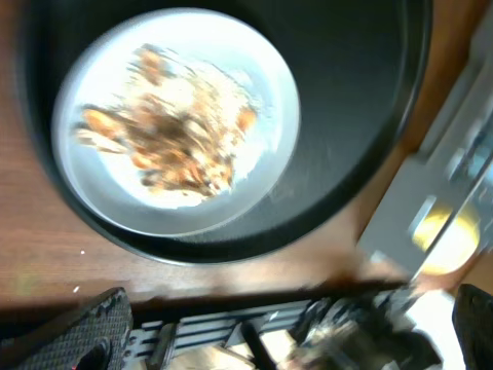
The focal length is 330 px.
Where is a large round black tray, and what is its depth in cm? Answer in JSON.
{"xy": [351, 42], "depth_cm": 31.8}
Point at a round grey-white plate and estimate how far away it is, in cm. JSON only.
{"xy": [198, 35], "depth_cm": 23.4}
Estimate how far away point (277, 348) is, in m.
0.523
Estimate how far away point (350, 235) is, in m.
0.503
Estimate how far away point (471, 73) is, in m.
0.429
